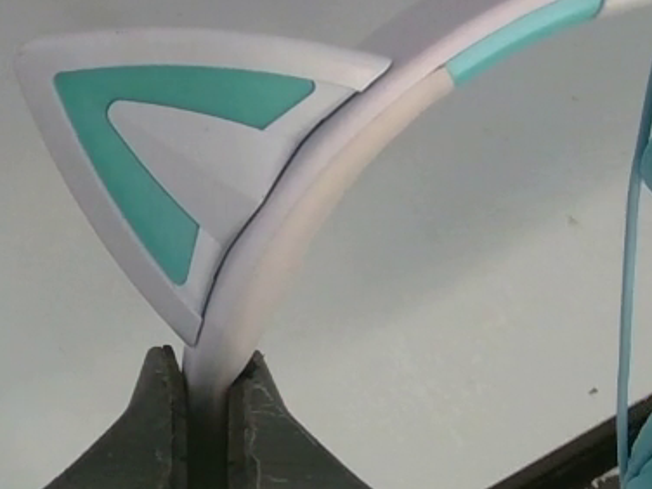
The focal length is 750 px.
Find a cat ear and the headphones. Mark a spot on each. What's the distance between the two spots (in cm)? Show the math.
Cat ear: pixel (174, 110), depth ≈ 10.9 cm
Headphones: pixel (215, 130), depth ≈ 11.0 cm
Gap across the image ≈ 0.7 cm
Depth gap = 11.0 - 10.9 = 0.1 cm
Total distance = sqrt(gap across the image^2 + depth gap^2) = sqrt(0.7^2 + 0.1^2) = 0.7 cm
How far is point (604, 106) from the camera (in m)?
0.328
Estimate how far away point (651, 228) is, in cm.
33.3
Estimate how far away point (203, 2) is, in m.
0.349
